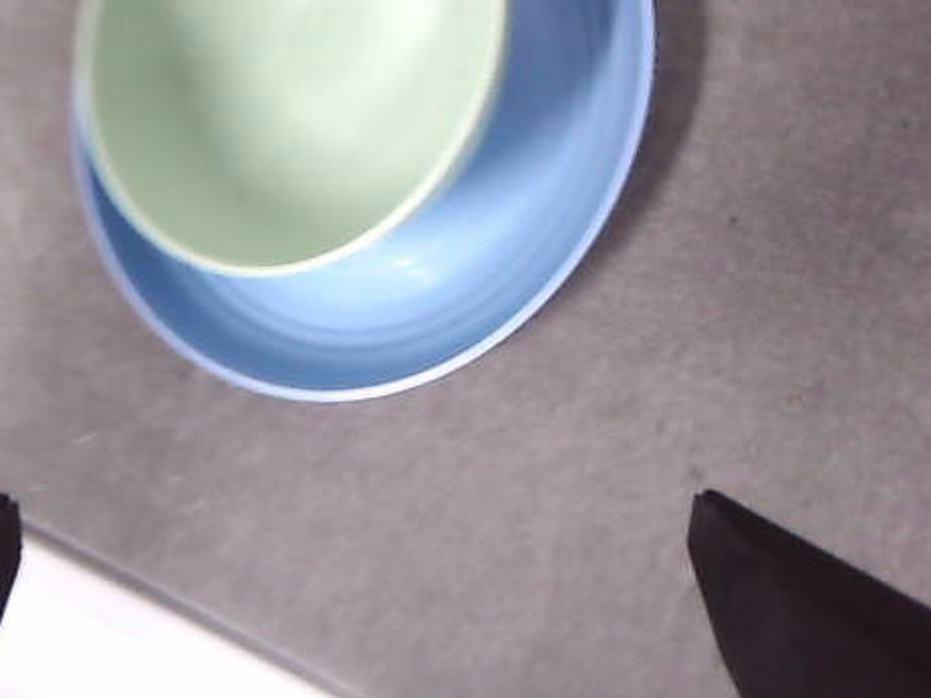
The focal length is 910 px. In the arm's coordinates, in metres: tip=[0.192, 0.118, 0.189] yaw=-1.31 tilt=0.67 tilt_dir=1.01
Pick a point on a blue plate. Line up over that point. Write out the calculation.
Blue plate: at (381, 321)
Spot straight below the gripper: (621, 454)
Error right in the image ≈ -0.071 m
Error up in the image ≈ 0.041 m
Image right, in the arm's axes = (cos(yaw), sin(yaw)) = (cos(-1.31), sin(-1.31)) = (0.258, -0.966)
Image up, in the arm's axes = (-sin(yaw), cos(yaw)) = (0.966, 0.258)
Move = error right × image right + error up × image up = -0.071 × (0.258, -0.966) + 0.041 × (0.966, 0.258) = (0.021, 0.079) m
Goal = tip + move = (0.192, 0.118) + (0.021, 0.079) = (0.213, 0.197) m
Distance to move = √(0.021² + 0.079²) = 0.082 m
Lined up before moving (within 0.02 m)? 0.082 ≥ 0.02, so no
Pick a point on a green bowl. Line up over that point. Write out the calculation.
Green bowl: at (291, 35)
Spot straight below the gripper: (621, 454)
Error right in the image ≈ -0.105 m
Error up in the image ≈ 0.141 m
Image right, in the arm's axes = (cos(yaw), sin(yaw)) = (cos(-1.31), sin(-1.31)) = (0.258, -0.966)
Image up, in the arm's axes = (-sin(yaw), cos(yaw)) = (0.966, 0.258)
Move = error right × image right + error up × image up = -0.105 × (0.258, -0.966) + 0.141 × (0.966, 0.258) = (0.109, 0.138) m
Goal = tip + move = (0.192, 0.118) + (0.109, 0.138) = (0.301, 0.256) m
Distance to move = √(0.109² + 0.138²) = 0.176 m
Lined up before moving (within 0.02 m)? 0.176 ≥ 0.02, so no
